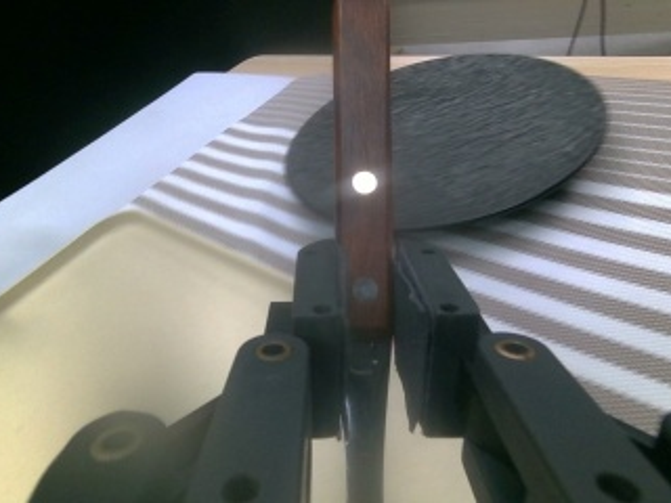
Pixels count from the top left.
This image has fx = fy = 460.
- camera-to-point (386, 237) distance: 8.8 cm
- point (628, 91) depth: 32.0 cm
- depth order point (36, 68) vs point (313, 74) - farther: point (36, 68)
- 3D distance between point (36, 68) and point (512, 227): 80.6 cm
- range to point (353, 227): 8.9 cm
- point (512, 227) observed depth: 25.2 cm
